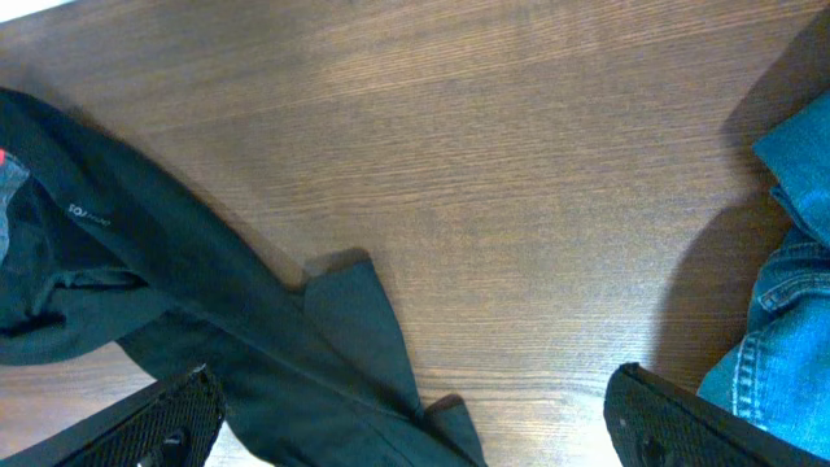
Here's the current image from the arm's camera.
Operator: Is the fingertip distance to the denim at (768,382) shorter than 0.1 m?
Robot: no
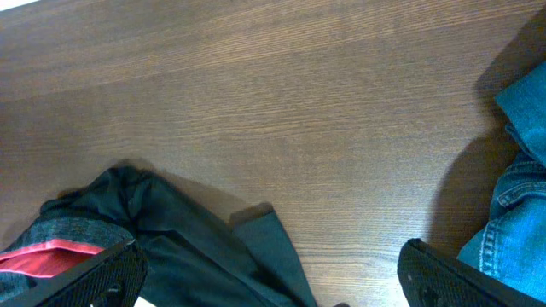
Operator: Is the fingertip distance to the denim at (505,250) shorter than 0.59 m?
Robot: yes
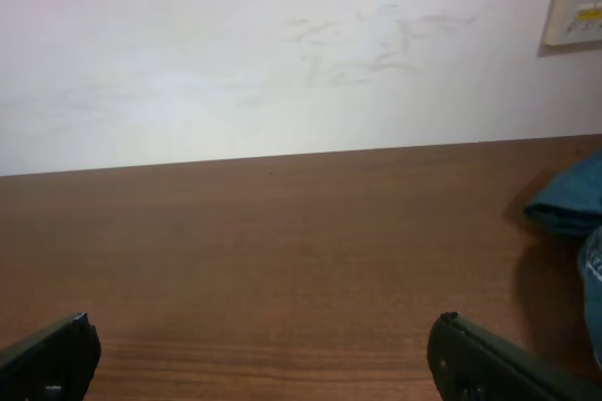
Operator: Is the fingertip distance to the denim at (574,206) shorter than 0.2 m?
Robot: no
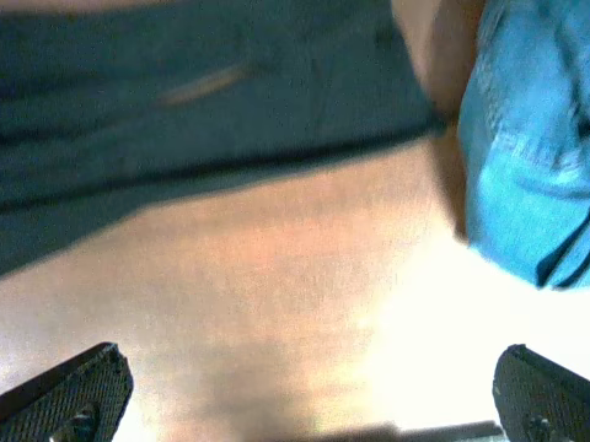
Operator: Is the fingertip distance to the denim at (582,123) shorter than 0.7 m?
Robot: yes
